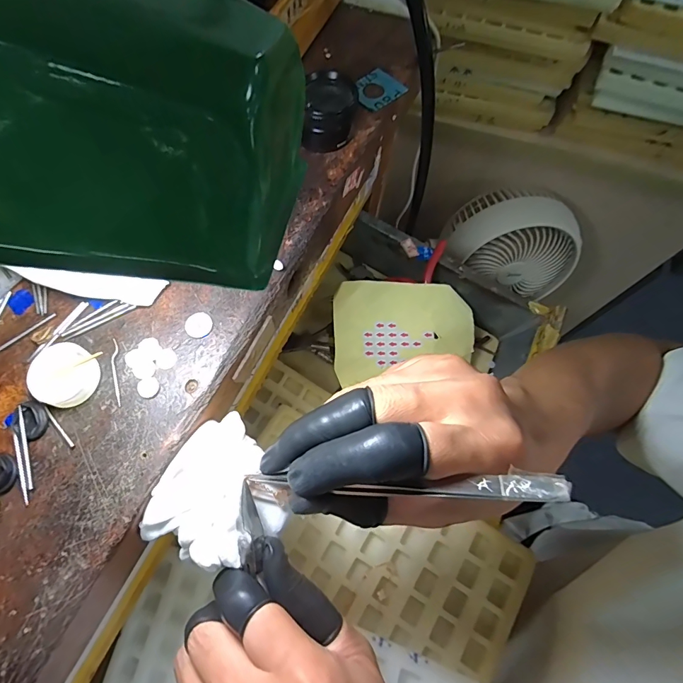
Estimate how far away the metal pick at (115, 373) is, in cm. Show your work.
Opposite edges: (114, 338), (118, 407)
Real size ~ 3.7 cm
Size in the image = sqrt((118 - 114)**2 + (407 - 338)**2) = 69 px
Focal length ~ 400 px
Depth = focal length * real size / size in the image = 400 * 3.7 / 69 = 21.4 cm
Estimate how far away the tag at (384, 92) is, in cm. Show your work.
Opposite edges: (359, 103), (397, 79)
Real size ~ 3.3 cm
Size in the image = sqrt((397 - 359)**2 + (103 - 79)**2) = 45 px
Depth = focal length * real size / size in the image = 400 * 3.3 / 45 = 29.3 cm
